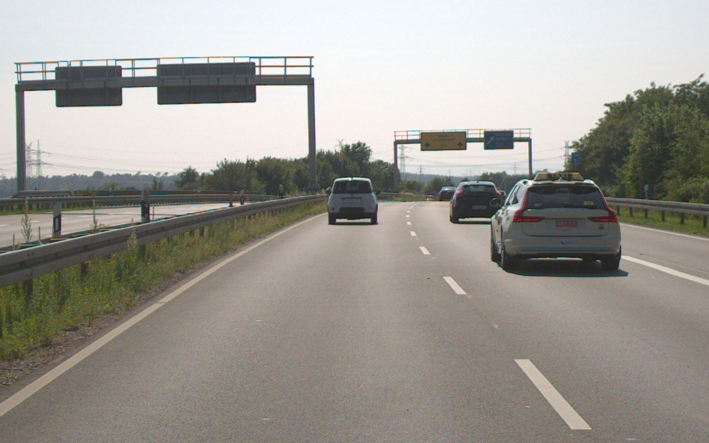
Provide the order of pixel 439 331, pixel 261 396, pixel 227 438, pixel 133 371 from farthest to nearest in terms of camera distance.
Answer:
1. pixel 439 331
2. pixel 133 371
3. pixel 261 396
4. pixel 227 438

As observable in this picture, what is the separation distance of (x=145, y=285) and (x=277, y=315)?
174 inches

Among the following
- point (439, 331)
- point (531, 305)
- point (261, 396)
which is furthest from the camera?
point (531, 305)

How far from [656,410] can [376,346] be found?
433 centimetres

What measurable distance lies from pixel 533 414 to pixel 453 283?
13.2 m

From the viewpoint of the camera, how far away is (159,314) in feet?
62.1

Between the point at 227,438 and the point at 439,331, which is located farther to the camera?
the point at 439,331

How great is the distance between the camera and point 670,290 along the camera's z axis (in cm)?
2309

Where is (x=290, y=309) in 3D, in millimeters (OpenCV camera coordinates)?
(-710, 971, 19728)

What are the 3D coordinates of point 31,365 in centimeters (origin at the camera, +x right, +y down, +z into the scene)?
(-257, 114, 1412)

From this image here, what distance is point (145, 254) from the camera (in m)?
23.9

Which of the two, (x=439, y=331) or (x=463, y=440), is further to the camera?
(x=439, y=331)

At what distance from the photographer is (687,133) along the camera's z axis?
73.1 metres

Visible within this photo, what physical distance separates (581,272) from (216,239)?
9.37 m

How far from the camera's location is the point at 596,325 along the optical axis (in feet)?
58.3

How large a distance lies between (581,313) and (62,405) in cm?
888

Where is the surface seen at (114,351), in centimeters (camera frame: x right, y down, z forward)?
(-201, 109, 1489)

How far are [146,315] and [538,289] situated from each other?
20.7ft

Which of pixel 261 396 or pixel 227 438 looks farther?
pixel 261 396

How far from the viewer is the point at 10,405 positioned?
1155 cm

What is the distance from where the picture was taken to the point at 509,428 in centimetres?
1059

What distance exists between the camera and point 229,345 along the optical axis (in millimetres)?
15571

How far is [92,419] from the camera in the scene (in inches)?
431
